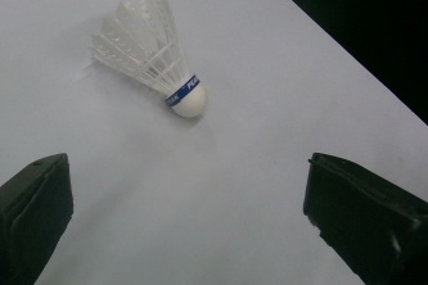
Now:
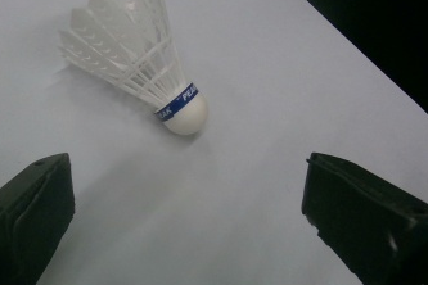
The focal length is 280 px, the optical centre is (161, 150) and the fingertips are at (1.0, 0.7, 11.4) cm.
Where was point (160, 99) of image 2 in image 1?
[169, 88]
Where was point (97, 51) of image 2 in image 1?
[120, 50]
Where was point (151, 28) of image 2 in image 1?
[162, 32]
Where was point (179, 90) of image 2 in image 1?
[184, 80]
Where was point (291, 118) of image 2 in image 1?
[280, 106]
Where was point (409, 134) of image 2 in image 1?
[383, 119]
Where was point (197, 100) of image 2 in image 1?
[198, 89]
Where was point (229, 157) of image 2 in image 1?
[226, 136]
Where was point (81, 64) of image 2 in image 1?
[106, 61]
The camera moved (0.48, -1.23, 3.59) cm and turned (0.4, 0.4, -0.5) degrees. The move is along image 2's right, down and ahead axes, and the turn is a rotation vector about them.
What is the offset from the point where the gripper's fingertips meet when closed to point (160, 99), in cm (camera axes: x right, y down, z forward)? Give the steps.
In image 1: (169, 88)
Lens distortion: small
Corrected for the turn = (169, 88) rotated by (-0.4, -0.4, 0.5) degrees = (168, 90)
Disparity in y = 90 − 99 = -9 px, too small to triangulate
Estimated depth ≈ 14.1 cm
Right of the camera = (x − centre x) × depth / focal length = (160 − 161) × 14.1 / 280 = -0.1 cm
Down from the camera = (y − centre y) × depth / focal length = (99 − 150) × 14.1 / 280 = -2.6 cm
From the fingertips = (right, down, depth) − fingertips = (-0.1, -2.6, 14.1) − (1.0, 0.7, 11.4) = (-1.1, -3.3, 2.7) cm
Between the fingers? no
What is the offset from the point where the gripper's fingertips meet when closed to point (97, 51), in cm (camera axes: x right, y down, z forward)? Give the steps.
In image 1: (120, 50)
Lens distortion: small
Corrected for the turn = (120, 50) rotated by (-0.4, -0.4, 0.5) degrees = (119, 52)
Disparity in x = 119 − 97 = 22 px
Pixels from centre = 119 − 161 = -42 px
Depth = (focal length × move right − pixels from centre × move ahead) / disparity = (280 × 0.48 − (-42) × 3.59) / 22 = (134.4 − (-150.78)) / 22 = 285.18 / 22 = 13.0 cm
Right of the camera = (x − centre x) × depth / focal length = (97 − 161) × 13.0 / 280 = -3.0 cm
Down from the camera = (y − centre y) × depth / focal length = (51 − 150) × 13.0 / 280 = -4.6 cm
From the fingertips = (right, down, depth) − fingertips = (-3.0, -4.6, 13.0) − (1.0, 0.7, 11.4) = (-4.0, -5.3, 1.6) cm
Between the fingers? no
